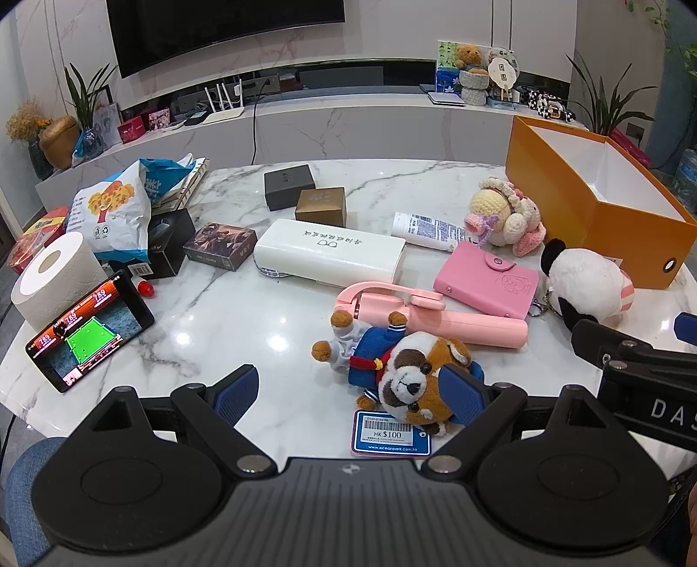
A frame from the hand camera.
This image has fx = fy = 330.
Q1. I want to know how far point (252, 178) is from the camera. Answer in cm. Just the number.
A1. 58.3

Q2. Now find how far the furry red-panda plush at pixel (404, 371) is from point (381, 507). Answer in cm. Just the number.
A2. 17.1

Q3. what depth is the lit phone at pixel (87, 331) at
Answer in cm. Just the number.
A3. 27.4

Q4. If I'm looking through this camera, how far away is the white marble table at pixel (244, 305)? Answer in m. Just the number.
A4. 0.352

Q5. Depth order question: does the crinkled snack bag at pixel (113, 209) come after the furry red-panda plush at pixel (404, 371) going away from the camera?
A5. Yep.

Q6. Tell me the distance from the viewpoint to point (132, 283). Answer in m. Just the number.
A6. 0.302

